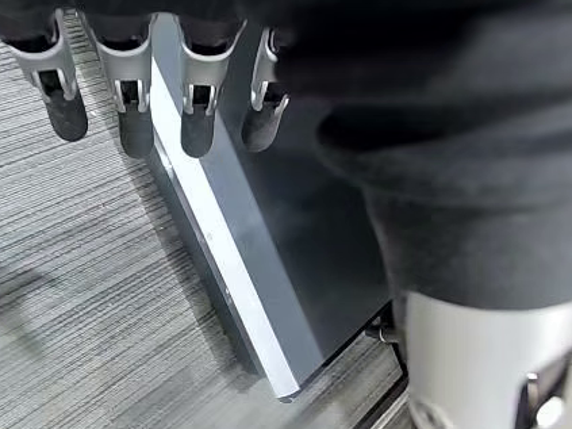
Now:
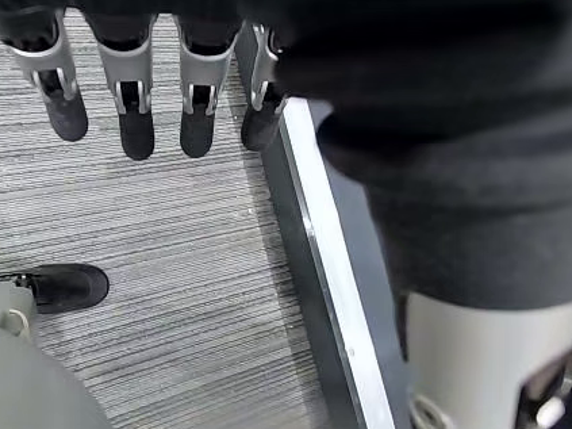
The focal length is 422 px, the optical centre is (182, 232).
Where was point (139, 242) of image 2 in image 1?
out of view
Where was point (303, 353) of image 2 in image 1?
[178, 252]
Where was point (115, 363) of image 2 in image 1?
out of view
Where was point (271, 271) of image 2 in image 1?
[130, 176]
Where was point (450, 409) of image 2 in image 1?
on the gripper
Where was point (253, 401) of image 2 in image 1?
[134, 308]
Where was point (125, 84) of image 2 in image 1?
on the gripper
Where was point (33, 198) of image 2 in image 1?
out of view
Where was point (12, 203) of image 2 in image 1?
out of view
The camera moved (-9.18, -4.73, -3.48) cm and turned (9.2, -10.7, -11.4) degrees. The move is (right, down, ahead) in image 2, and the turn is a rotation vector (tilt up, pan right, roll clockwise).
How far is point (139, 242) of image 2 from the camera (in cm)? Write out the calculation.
In image 1: out of view, so can't triangulate
Estimated depth ~ 60.0 cm
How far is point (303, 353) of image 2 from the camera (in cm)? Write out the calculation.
In image 1: (178, 252)
Lens distortion: small
With the camera's turn undone = (178, 252) rotated by (-9.2, 10.7, 11.4) degrees = (247, 328)
Disparity in x = 247 - 303 = -56 px
Pixels from centre = 247 - 182 = 65 px
Depth = (focal length * move right - pixels from centre * move ahead) / disparity = (422 * (-9.18) - 65 * (-3.48)) / (-56) = (-3873.96 - (-226.2)) / (-56) = -3647.76 / (-56) = 65.1 cm
